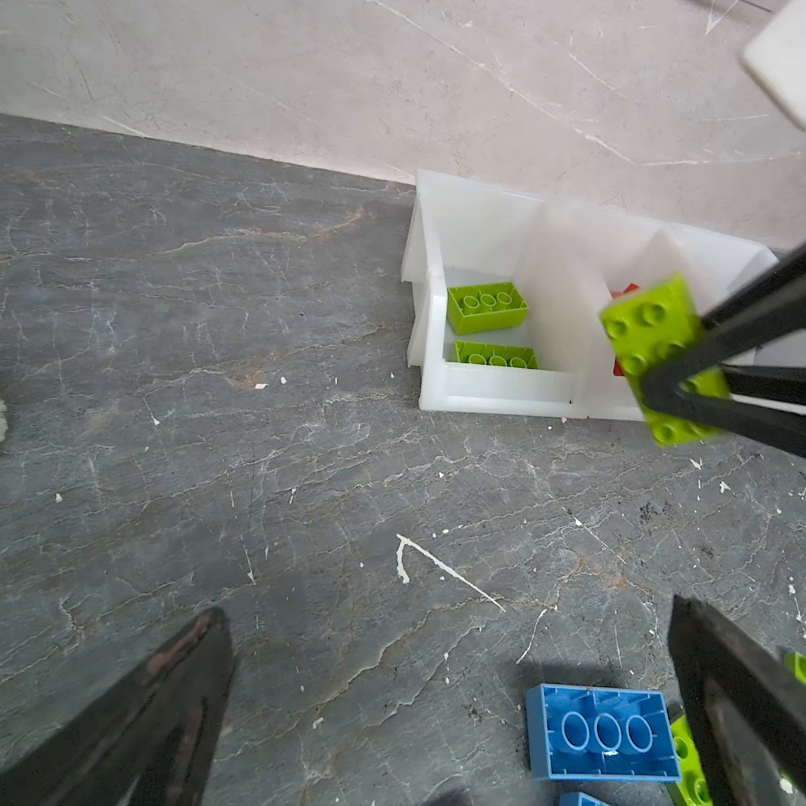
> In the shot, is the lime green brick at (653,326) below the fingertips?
no
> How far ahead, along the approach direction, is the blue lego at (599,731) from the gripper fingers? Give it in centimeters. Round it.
6 centimeters
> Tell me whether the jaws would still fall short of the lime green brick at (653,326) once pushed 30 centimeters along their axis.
no
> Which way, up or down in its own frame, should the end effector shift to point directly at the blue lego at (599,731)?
down
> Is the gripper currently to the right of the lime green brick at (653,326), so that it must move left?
no
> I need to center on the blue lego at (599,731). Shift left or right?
right
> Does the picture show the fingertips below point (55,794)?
no
